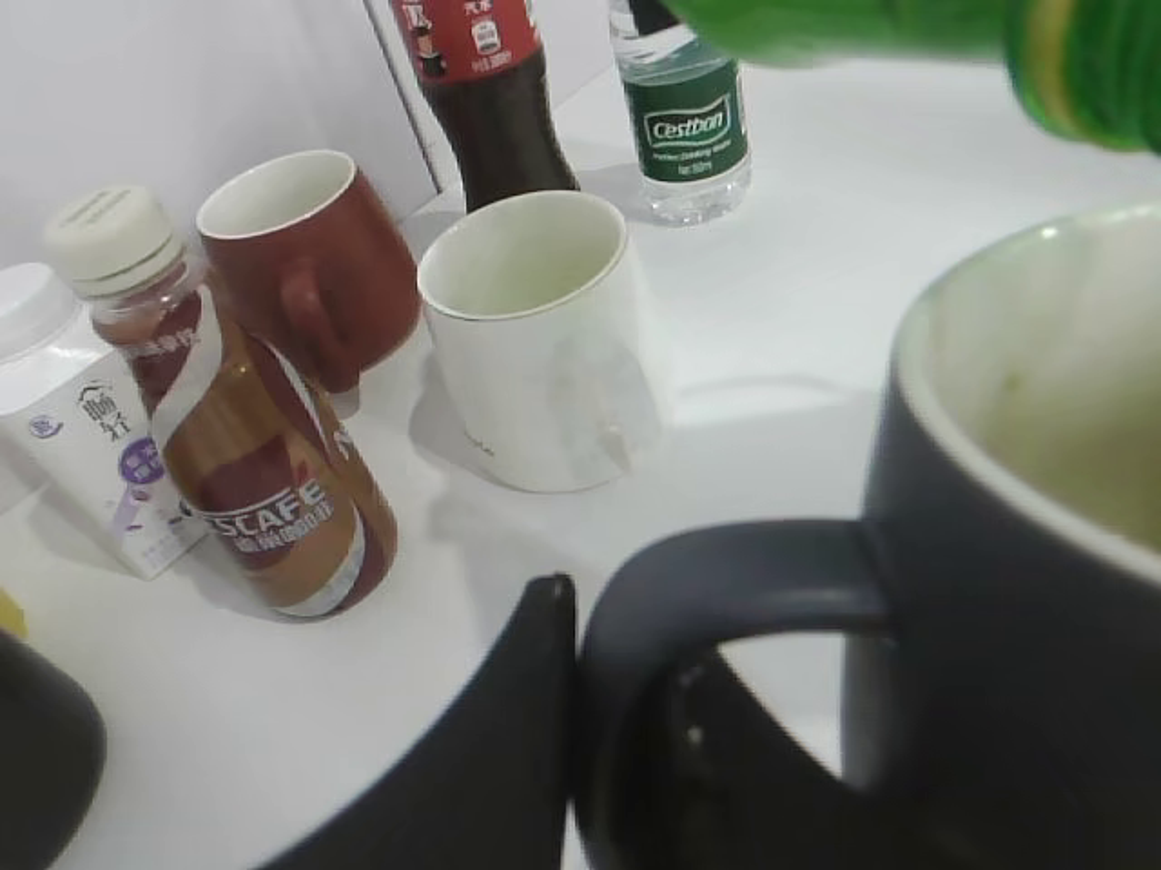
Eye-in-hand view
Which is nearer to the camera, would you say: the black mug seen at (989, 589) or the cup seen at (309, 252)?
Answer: The black mug.
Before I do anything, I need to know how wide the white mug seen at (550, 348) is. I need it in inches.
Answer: 3.2 in.
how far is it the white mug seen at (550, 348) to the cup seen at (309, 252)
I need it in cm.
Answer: 16.0 cm.
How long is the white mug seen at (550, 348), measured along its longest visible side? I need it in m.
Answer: 0.118 m.
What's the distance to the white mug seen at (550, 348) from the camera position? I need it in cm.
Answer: 30.5 cm.
